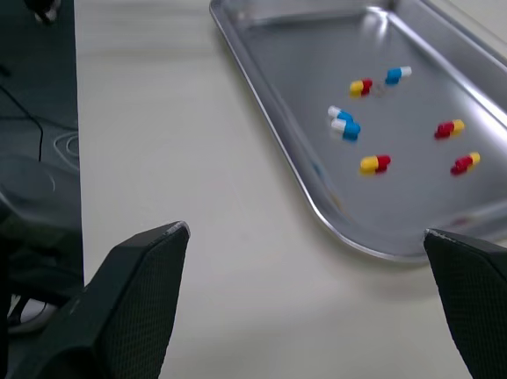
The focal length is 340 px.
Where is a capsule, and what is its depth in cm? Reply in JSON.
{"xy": [350, 129], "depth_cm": 24.2}
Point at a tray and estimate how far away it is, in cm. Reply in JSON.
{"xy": [378, 35], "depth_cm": 34.9}
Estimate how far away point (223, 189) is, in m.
0.21
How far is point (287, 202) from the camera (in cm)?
20.8
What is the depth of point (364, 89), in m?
0.28
